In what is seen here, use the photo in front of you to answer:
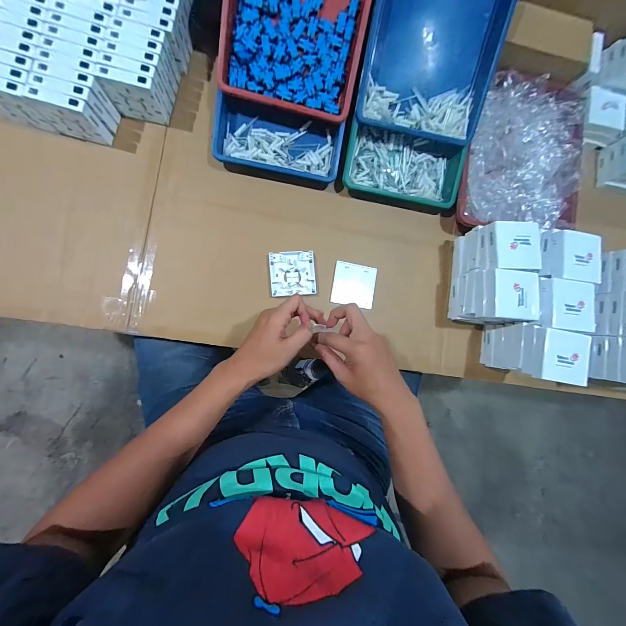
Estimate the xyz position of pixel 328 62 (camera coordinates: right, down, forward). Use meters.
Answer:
(0.028, -0.451, 0.505)

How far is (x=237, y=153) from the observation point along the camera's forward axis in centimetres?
54.1

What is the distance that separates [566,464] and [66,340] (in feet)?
7.93

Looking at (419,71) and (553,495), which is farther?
(553,495)

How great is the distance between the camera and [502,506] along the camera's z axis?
1.51 metres

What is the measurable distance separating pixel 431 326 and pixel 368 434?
26.4cm

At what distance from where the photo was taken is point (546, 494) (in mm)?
1429

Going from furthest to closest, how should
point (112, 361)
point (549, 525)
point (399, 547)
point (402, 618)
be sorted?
point (549, 525) → point (112, 361) → point (399, 547) → point (402, 618)

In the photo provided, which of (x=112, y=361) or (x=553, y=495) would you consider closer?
(x=112, y=361)

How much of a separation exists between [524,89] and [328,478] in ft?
2.77

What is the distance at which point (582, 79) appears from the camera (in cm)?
61.4

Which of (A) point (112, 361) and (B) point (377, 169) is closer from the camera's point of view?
(B) point (377, 169)

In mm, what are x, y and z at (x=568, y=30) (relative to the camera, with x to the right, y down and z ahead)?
(508, -561, 556)

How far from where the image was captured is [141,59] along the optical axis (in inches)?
18.07

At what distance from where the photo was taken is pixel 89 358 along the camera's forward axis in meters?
1.15

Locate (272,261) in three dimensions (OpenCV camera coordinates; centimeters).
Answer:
(-7.9, -10.0, 54.6)

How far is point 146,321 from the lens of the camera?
0.52 m

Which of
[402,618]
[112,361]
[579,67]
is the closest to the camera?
[402,618]

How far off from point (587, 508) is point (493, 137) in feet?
5.95

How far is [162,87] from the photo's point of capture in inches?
19.40

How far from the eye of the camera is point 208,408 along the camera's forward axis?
1.189 ft

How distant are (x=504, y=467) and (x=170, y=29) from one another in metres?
2.10

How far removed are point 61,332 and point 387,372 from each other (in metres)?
1.34
